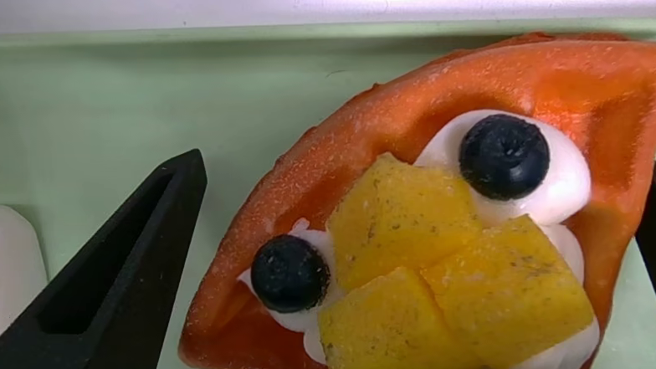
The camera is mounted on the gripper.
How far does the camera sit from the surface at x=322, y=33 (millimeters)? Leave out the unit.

130

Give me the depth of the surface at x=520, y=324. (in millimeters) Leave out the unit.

75

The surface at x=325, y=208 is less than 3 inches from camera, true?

No

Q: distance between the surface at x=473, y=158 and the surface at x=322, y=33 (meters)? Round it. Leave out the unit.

0.06

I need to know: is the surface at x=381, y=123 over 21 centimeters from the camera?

No

